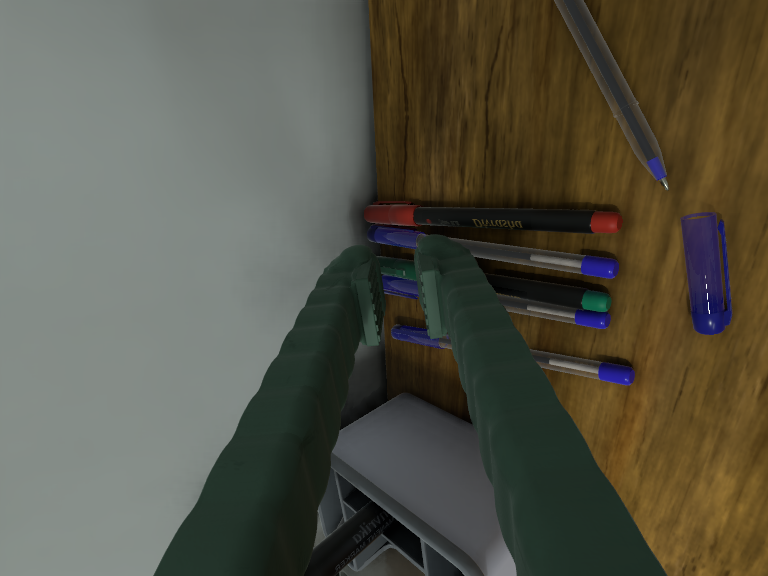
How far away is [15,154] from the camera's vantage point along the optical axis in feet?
0.519

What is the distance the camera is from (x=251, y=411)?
117 millimetres

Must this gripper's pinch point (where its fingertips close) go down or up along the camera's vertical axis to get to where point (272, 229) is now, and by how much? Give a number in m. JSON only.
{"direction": "up", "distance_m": 0.027}

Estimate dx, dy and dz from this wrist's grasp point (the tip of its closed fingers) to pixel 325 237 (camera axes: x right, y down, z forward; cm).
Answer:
(-4.1, -2.6, 2.9)

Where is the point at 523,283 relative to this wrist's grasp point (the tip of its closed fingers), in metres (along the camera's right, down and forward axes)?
(0.055, 0.001, -0.023)

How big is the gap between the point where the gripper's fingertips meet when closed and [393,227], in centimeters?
4.3

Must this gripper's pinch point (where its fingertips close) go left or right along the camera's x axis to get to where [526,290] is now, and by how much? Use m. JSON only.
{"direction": "right", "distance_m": 0.056}

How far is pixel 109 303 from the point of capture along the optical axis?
0.194m

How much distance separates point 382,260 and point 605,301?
131 mm

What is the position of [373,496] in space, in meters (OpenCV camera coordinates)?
(-0.005, 0.105, 0.233)

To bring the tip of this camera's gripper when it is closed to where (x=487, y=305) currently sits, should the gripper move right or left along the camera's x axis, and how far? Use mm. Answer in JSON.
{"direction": "right", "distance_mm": 27}

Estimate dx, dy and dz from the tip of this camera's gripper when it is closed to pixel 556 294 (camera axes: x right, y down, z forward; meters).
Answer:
(0.066, 0.006, -0.036)

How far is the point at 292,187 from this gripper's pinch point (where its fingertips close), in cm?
7.4

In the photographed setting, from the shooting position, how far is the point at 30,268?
171 millimetres

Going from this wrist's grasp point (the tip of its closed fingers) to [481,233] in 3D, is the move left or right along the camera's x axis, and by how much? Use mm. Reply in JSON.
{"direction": "right", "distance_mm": 40}

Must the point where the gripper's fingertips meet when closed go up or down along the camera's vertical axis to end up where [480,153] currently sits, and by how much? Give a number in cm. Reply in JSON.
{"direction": "up", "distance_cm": 5.9}

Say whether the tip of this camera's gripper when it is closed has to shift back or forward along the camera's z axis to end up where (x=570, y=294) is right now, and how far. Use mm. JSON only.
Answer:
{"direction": "back", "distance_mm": 40}

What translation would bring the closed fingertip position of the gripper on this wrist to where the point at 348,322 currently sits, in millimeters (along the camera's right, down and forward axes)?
(-22, 17, -49)
